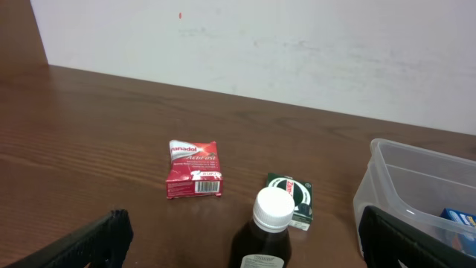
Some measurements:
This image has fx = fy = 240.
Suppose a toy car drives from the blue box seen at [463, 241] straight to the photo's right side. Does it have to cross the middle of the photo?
no
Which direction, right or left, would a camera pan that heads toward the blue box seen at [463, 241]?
right
